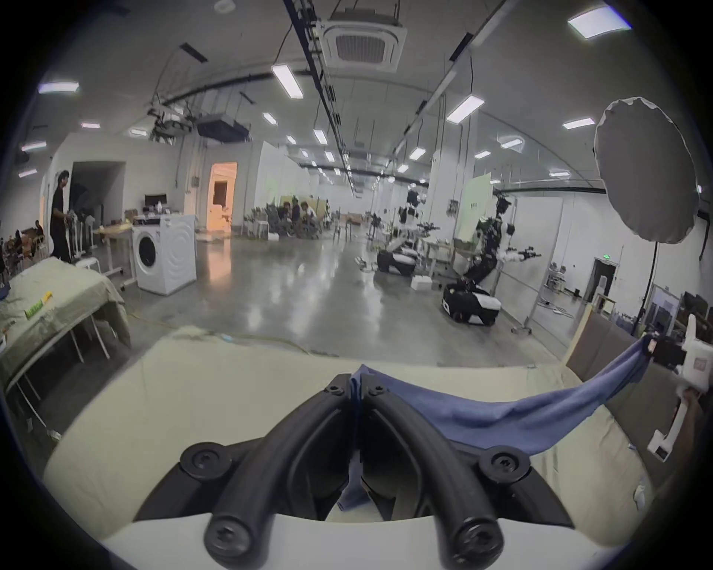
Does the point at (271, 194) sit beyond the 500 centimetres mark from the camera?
Yes
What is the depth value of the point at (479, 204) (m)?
3.084 metres
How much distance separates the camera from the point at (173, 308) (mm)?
1503 millimetres
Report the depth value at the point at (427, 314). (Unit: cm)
239.1 centimetres
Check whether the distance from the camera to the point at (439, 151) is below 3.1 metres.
No
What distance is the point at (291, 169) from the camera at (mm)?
6732 millimetres
